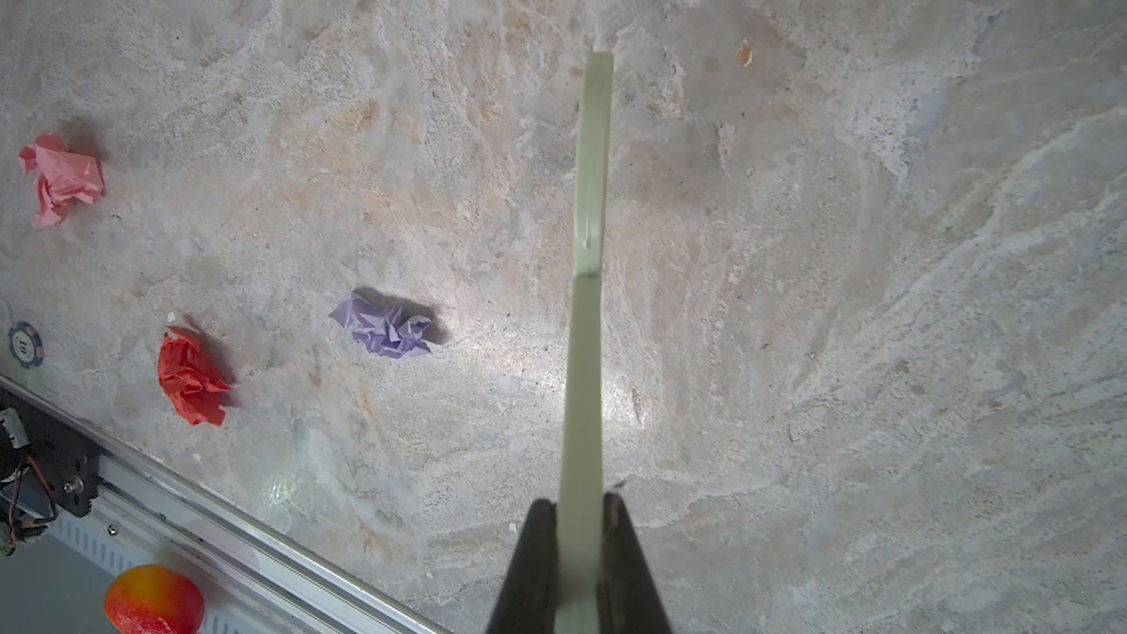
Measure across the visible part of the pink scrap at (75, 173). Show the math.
Physical size ~ 4.7 cm
Opposite edges: (35, 182), (99, 168)
Size in the image = sqrt((99 - 35)**2 + (182 - 168)**2) = 66 px
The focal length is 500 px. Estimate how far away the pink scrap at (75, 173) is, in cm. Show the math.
Depth = focal length * physical size / size in the image = 500 * 4.7 / 66 = 35.6 cm
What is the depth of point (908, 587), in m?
0.27
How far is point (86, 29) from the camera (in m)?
0.37
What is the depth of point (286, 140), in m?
0.33
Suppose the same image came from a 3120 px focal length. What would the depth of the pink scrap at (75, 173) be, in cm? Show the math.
Depth = focal length * physical size / size in the image = 3120 * 4.7 / 66 = 222.2 cm
